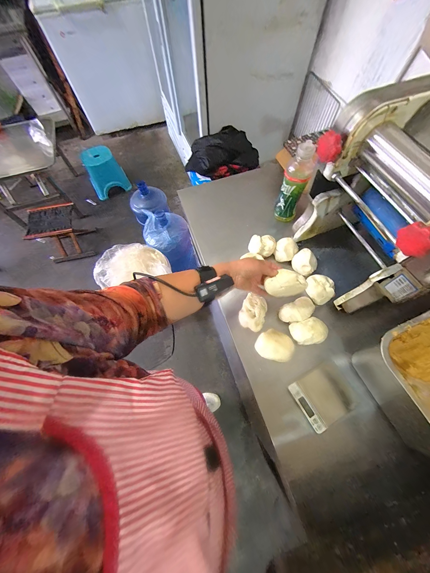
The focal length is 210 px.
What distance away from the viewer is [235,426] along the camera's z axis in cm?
112.5

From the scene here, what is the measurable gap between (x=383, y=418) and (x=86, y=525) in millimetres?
553

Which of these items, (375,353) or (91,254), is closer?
(375,353)

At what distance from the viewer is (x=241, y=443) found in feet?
3.572

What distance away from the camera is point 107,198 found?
5.985 ft

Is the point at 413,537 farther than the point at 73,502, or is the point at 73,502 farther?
the point at 413,537

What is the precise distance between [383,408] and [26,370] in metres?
0.611

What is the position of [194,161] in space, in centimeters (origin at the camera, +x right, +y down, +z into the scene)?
(-11.0, -66.3, 111.0)

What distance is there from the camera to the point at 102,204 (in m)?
1.825

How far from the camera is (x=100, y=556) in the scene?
144mm

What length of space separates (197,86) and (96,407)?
48.66 inches

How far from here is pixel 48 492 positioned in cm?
13.6

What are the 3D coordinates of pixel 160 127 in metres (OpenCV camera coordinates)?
(-0.567, -1.661, 2.185)

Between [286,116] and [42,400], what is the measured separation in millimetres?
1552

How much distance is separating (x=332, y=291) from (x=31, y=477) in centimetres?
59.8

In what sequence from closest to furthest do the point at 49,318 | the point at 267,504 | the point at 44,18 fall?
the point at 49,318 < the point at 267,504 < the point at 44,18

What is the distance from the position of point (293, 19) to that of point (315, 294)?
45.38 inches

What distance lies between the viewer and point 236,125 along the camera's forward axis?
1158 mm

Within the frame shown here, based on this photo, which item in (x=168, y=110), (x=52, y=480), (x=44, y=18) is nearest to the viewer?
(x=52, y=480)

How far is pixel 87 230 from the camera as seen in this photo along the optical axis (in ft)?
5.254

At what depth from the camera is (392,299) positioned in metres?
0.381

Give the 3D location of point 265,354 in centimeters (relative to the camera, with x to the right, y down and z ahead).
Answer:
(11.9, 16.1, 49.8)

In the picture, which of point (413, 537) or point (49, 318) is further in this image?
point (413, 537)
